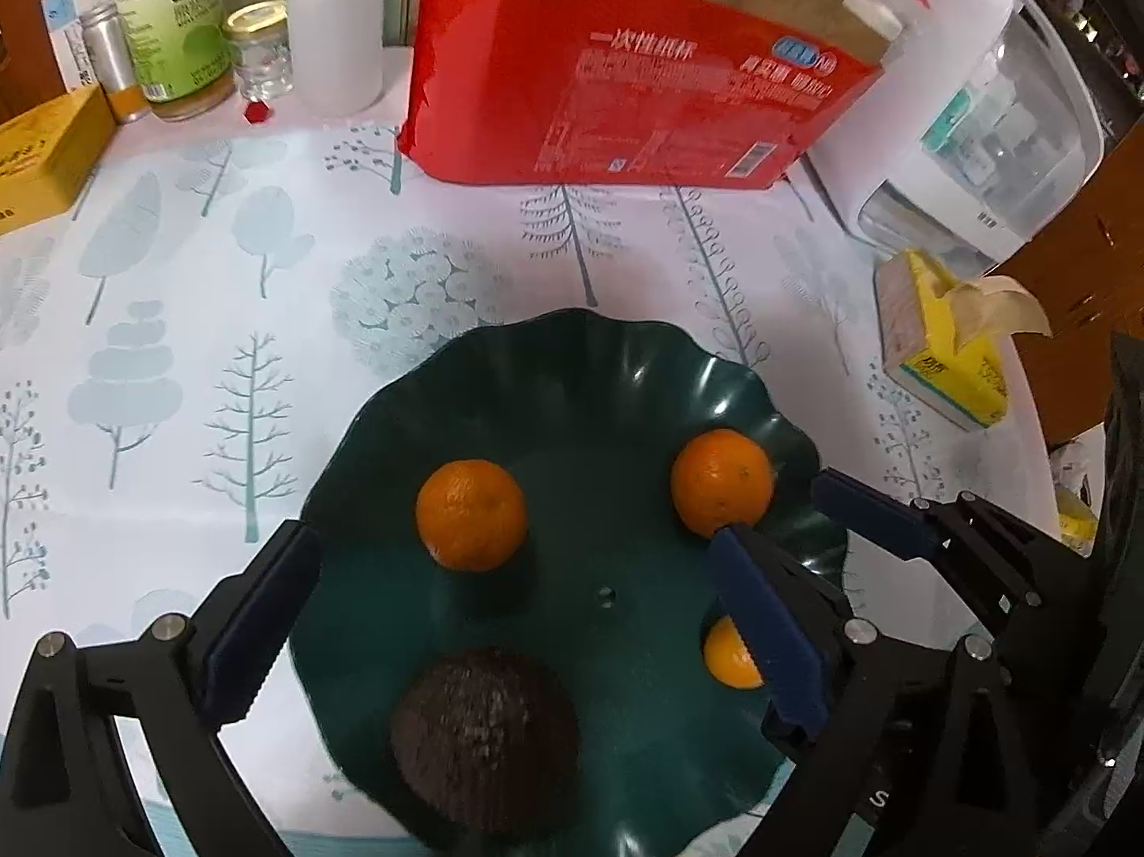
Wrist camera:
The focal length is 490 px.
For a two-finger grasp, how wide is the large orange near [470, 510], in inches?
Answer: 1.5 in.
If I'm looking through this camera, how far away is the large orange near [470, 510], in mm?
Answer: 156 mm.
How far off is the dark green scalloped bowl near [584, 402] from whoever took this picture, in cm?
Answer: 21.0 cm.
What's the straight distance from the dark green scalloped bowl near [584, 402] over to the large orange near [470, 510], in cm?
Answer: 7.8 cm.
